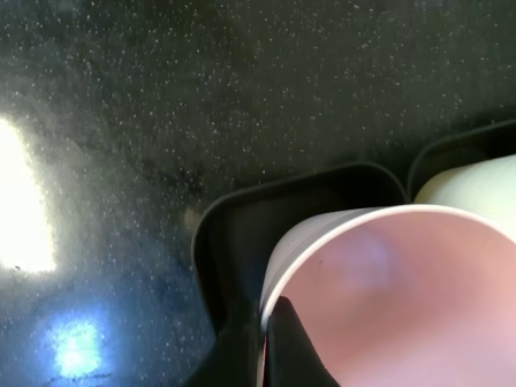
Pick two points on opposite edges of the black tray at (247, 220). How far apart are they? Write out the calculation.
Actual span ~ 10.0 cm
Edge pixels: (198, 280), (366, 163)
Span in pixels = sqrt((366 - 198)**2 + (280 - 163)**2) = 205 px
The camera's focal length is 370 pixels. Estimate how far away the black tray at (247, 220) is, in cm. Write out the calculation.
Distance = focal length * actual span / span in pixels = 370 * 10.0 / 205 = 18.0 cm
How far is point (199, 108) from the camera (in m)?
0.172
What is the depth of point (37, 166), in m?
0.159
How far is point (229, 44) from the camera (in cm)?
17.5
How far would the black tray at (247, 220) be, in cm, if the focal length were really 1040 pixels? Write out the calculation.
Distance = focal length * actual span / span in pixels = 1040 * 10.0 / 205 = 50.7 cm
